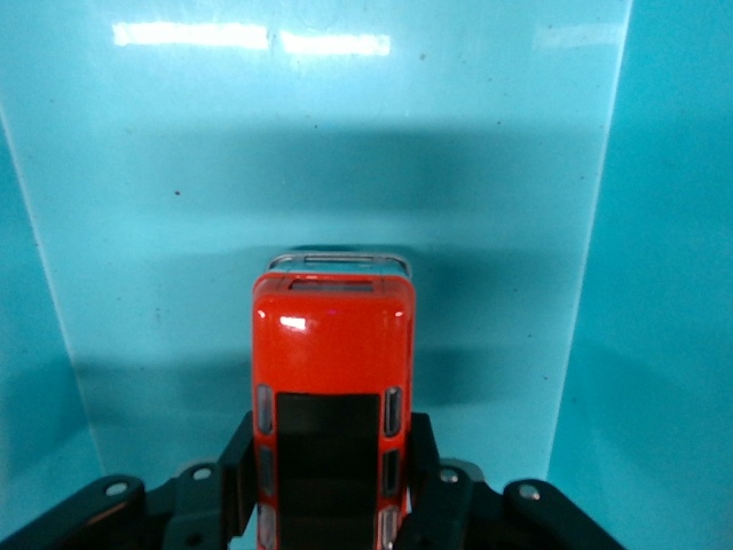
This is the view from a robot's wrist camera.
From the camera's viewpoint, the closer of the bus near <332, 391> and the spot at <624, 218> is the bus near <332, 391>.
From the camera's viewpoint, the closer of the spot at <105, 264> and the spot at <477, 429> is the spot at <105, 264>.
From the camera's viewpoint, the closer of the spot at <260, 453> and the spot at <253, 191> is the spot at <260, 453>.
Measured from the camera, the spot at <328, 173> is 167 millimetres away.
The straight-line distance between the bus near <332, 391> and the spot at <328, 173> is 82 millimetres.
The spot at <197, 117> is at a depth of 156 millimetres.
